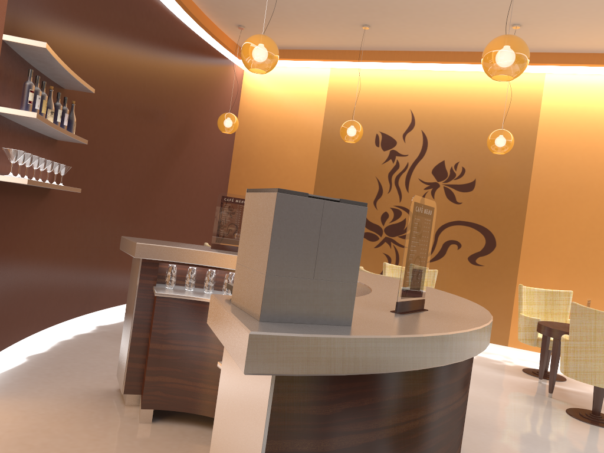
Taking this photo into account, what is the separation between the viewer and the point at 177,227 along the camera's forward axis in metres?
7.46

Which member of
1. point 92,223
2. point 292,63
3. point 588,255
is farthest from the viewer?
point 292,63

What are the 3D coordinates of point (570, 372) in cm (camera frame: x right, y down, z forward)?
(236, 129, 461)

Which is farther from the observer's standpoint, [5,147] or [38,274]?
[38,274]

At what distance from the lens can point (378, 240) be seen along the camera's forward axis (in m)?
7.84

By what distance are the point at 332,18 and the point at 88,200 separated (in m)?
3.71

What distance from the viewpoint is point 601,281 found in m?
6.80

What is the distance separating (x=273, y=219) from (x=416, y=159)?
21.9 feet

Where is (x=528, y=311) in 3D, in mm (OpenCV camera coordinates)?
(2782, 1041, 6433)

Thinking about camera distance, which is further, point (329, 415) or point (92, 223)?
point (92, 223)

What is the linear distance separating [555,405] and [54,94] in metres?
5.27

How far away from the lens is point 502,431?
13.2ft

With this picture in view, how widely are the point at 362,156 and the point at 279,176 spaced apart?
1394mm

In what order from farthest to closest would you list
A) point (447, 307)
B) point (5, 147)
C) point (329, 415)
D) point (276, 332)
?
point (5, 147) → point (447, 307) → point (329, 415) → point (276, 332)

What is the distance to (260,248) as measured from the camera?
4.51ft

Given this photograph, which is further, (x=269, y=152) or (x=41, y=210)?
(x=269, y=152)

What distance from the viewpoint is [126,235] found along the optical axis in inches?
246

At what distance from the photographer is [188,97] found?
729cm

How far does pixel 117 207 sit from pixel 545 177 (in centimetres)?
554

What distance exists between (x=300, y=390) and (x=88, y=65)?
4555mm

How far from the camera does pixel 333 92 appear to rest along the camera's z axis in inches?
323

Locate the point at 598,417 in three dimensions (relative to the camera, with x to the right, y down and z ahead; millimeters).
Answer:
(2618, 1691, 4621)

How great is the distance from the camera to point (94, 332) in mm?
5287
